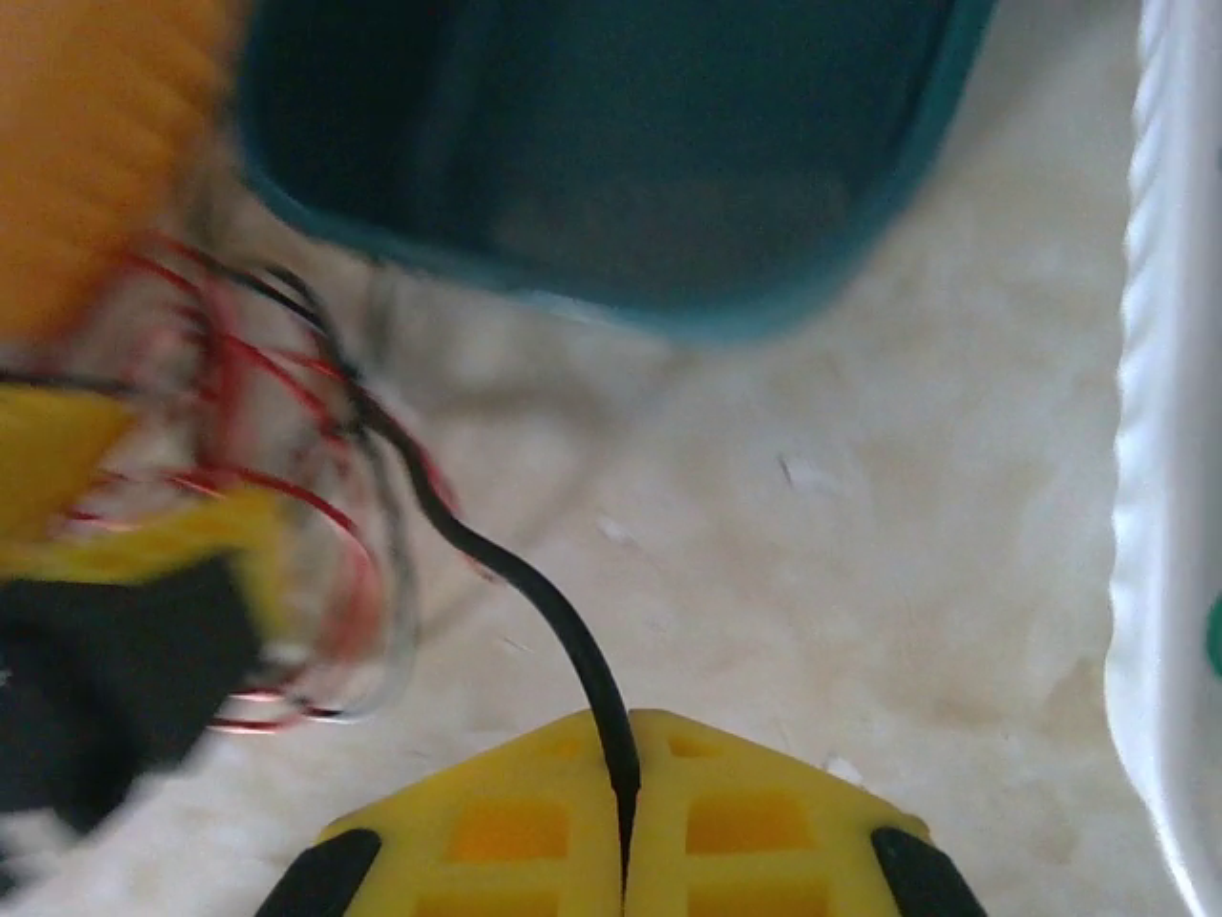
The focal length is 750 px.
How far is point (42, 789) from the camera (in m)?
0.148
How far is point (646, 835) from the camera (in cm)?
6.3
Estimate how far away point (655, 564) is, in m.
0.198
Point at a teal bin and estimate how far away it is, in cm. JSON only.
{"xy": [673, 167], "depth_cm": 20.6}
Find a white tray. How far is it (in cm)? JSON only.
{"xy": [1165, 692], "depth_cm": 10.6}
